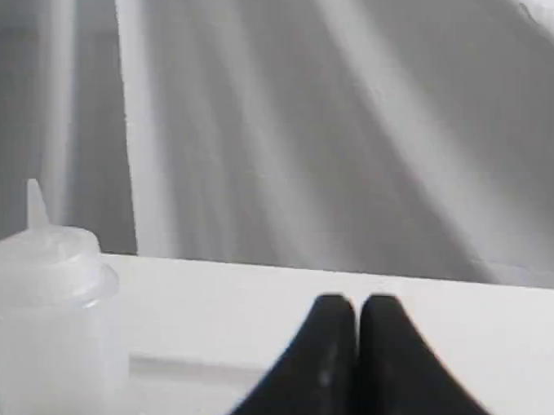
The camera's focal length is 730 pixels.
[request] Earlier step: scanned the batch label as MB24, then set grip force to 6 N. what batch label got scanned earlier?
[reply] The batch label was MB24.
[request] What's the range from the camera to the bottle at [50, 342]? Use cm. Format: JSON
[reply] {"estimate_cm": 37.3}
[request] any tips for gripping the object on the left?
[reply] Grip it gently around the body, since it looks like soft plastic and squeezing could push out whatever is inside.
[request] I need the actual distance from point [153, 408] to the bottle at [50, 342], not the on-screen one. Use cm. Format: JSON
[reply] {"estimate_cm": 17.6}
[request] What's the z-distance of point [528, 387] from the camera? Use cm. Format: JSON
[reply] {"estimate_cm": 53.8}
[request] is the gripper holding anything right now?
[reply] No, there's nothing between the dark fingers.
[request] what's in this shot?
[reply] A pale translucent squeeze bottle with a pointed nozzle stands at the left on a white surface, with grey-white fabric hanging behind and dark gripper fingers at the bottom.
